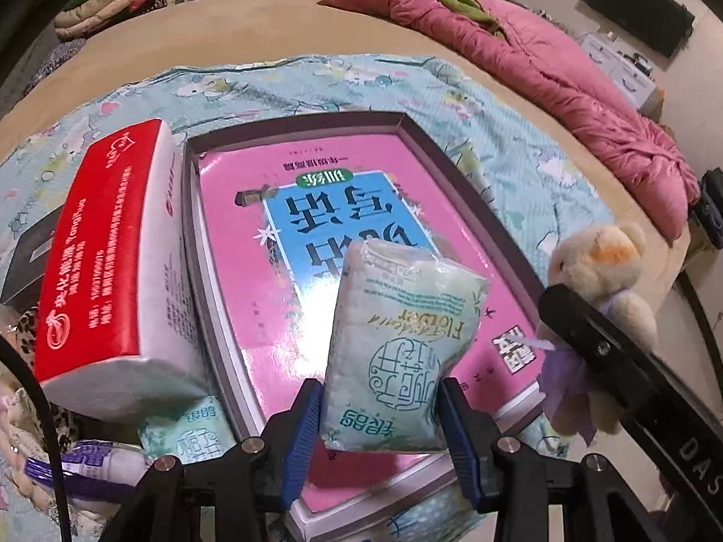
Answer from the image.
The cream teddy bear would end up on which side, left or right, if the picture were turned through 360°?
right
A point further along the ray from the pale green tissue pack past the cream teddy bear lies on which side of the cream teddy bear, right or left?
right
